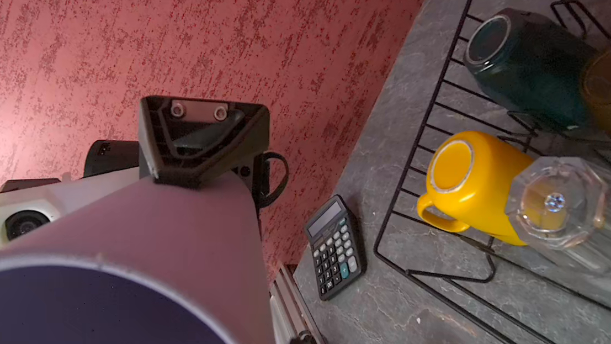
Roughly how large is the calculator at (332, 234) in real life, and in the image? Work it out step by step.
True span: about 14.7 cm
Opposite edges: (326, 203), (344, 287)
Span in the image = sqrt((344 - 326)^2 + (287 - 203)^2) = 86 px
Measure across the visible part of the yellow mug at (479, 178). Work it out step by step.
True span: about 8.2 cm
Opposite edges: (470, 227), (488, 135)
Span in the image = sqrt((488 - 470)^2 + (227 - 135)^2) = 94 px
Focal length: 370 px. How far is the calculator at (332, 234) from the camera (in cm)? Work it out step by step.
Distance from the camera = focal length * true span / span in the image = 370 * 14.7 / 86 = 63.2 cm
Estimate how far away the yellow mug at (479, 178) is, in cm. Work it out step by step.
Distance from the camera = focal length * true span / span in the image = 370 * 8.2 / 94 = 32.3 cm
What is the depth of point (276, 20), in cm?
74.3
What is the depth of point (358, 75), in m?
0.812
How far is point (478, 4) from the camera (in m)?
0.588
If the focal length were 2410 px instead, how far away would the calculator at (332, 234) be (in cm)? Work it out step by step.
Distance from the camera = focal length * true span / span in the image = 2410 * 14.7 / 86 = 411.9 cm
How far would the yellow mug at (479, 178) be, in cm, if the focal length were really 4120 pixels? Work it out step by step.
Distance from the camera = focal length * true span / span in the image = 4120 * 8.2 / 94 = 359.4 cm
